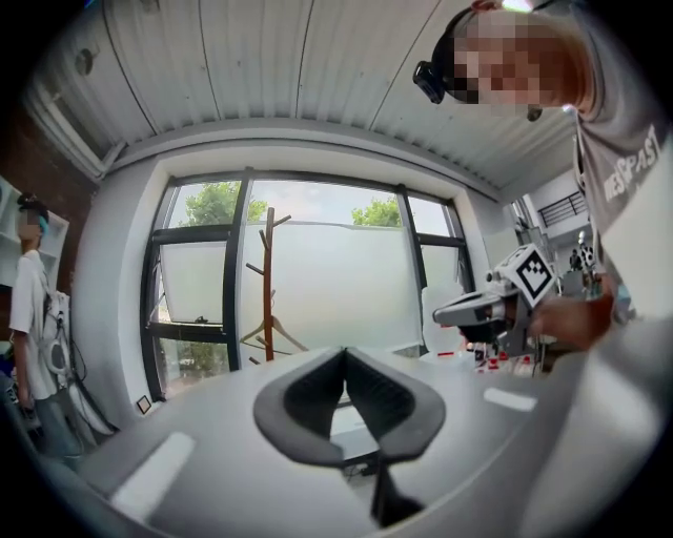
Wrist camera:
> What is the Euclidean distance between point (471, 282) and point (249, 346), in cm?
~253.4 centimeters
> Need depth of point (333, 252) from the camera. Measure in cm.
That's 139.5 centimeters.
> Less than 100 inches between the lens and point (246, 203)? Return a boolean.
True
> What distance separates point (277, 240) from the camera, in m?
Looks like 1.300 meters.
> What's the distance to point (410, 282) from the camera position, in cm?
Roughly 152.3 centimeters.
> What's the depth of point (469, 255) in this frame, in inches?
The camera is 69.1 inches from point (469, 255).
